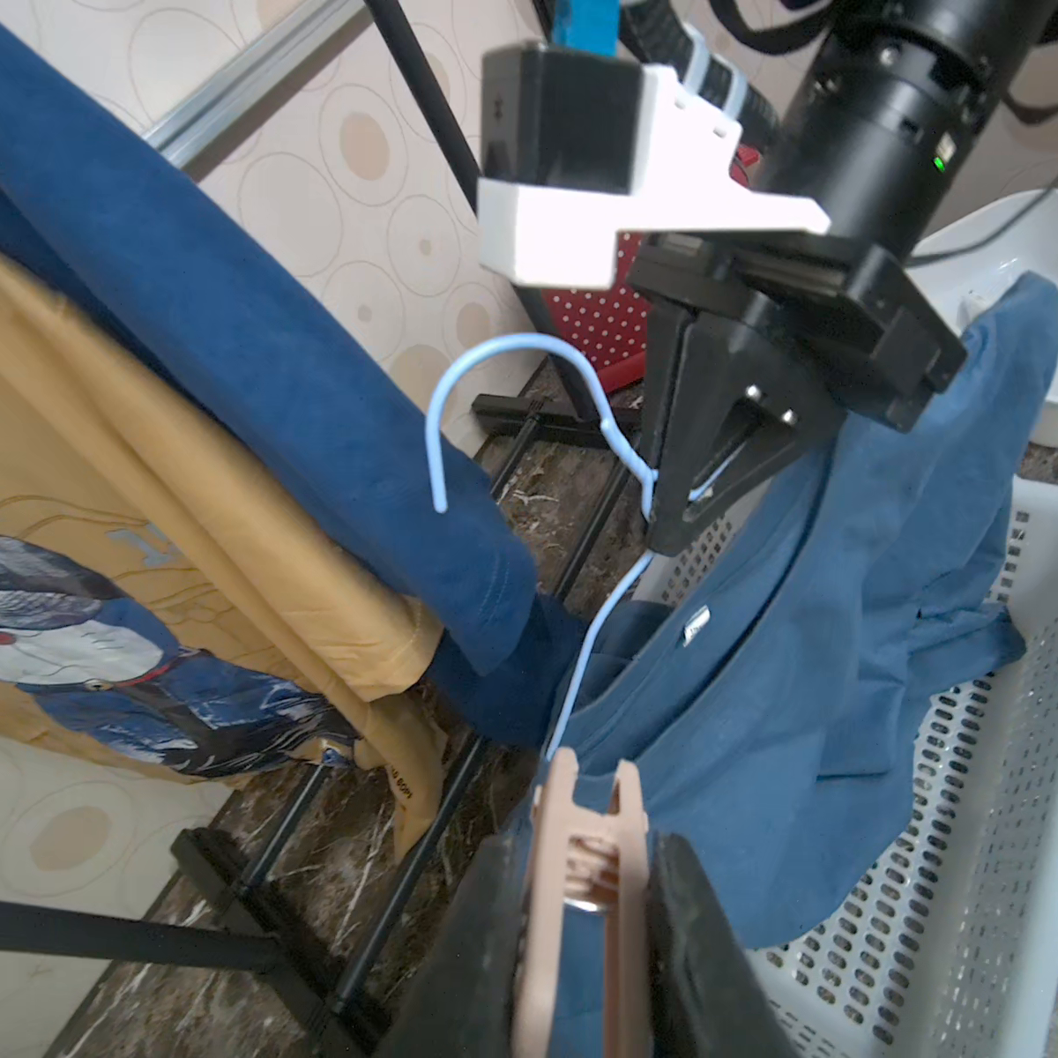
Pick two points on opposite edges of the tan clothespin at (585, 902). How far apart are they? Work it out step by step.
Actual size ≈ 1.7 cm
Edges: (527, 902), (644, 902)
Apparent size = 644 - 527 = 117 px
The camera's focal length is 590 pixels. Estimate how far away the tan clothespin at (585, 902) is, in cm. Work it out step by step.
Depth = focal length * actual size / apparent size = 590 * 1.7 / 117 = 8.6 cm
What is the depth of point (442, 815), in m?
0.490
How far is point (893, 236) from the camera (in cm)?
17.3
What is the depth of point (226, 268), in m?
0.172
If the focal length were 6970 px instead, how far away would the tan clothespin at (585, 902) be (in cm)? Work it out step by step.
Depth = focal length * actual size / apparent size = 6970 * 1.7 / 117 = 101.3 cm
